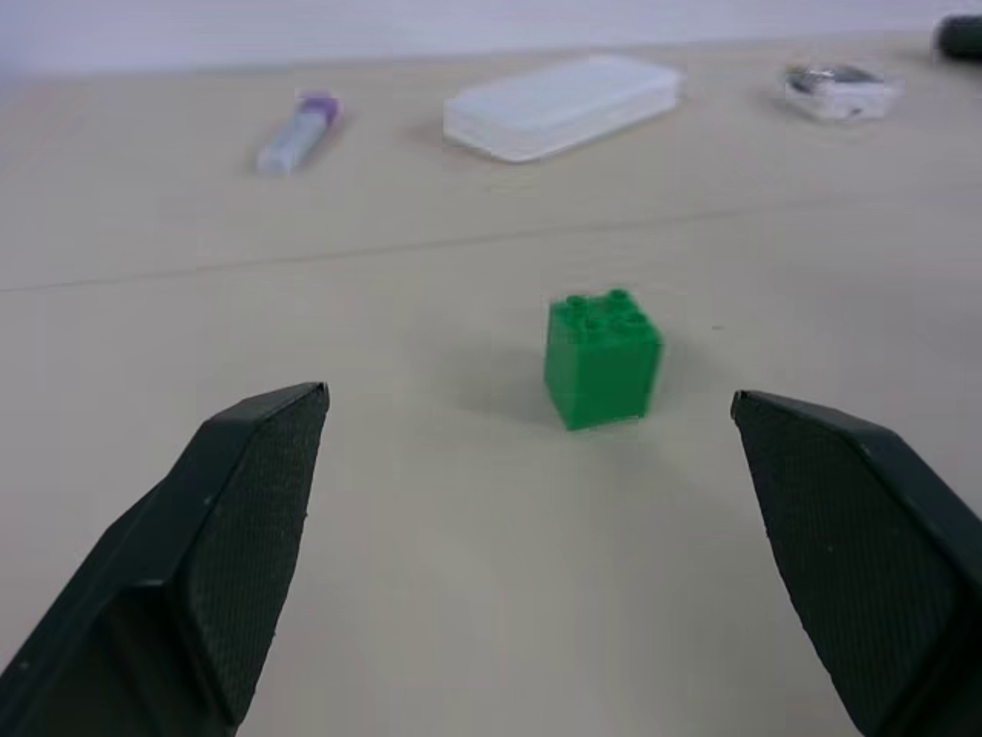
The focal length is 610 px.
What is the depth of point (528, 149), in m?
0.417
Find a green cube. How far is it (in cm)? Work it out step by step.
Position in the image: (600, 358)
Endpoints: (594, 295), (612, 421)
Size in pixels = sqrt((612 - 594)^2 + (421 - 295)^2) = 127 px
Real size ≈ 4.5 cm
Depth = focal length * real size / size in pixels = 610 * 4.5 / 127 = 21.6 cm
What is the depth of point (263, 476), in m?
0.073
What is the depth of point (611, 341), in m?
0.199
